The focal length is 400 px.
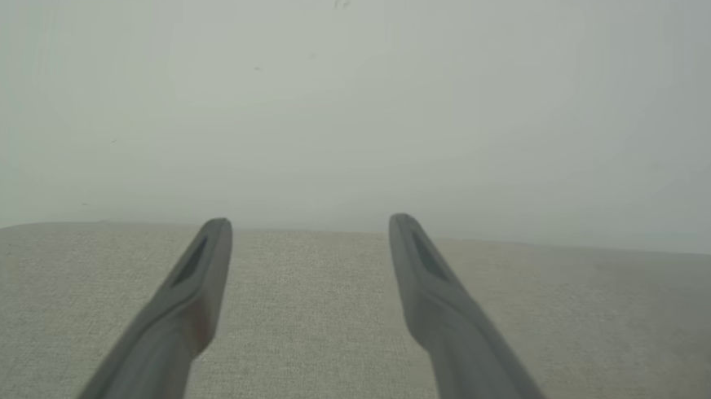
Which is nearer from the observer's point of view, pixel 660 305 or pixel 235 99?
pixel 660 305

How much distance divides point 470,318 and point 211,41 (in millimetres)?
556

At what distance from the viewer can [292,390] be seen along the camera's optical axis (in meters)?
0.27

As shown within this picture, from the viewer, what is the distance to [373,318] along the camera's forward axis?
13.53 inches

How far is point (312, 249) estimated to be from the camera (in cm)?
44.7

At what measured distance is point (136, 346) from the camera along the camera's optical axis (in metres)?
0.06

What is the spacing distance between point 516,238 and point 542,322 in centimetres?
37.3

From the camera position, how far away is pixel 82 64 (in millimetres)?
525

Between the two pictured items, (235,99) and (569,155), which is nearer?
(235,99)

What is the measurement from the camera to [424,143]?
2.041 ft

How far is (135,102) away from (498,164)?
0.56m

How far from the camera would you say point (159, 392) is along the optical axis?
0.198 feet

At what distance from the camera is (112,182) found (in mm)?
605

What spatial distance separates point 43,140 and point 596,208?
2.938 feet

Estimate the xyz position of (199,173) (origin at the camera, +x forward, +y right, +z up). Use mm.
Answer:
(610, -243, 41)

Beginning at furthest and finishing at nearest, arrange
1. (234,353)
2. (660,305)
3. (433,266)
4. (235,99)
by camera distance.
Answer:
1. (235,99)
2. (660,305)
3. (234,353)
4. (433,266)

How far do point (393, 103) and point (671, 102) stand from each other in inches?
17.09

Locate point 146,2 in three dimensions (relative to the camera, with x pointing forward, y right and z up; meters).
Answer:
(0.500, -0.273, 0.259)

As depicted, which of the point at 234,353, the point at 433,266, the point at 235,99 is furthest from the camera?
the point at 235,99

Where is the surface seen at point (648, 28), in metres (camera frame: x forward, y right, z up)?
(0.580, 0.415, 0.244)

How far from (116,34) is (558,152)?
0.67 m

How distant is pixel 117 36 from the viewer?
515mm

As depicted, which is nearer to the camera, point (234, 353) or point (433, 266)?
point (433, 266)
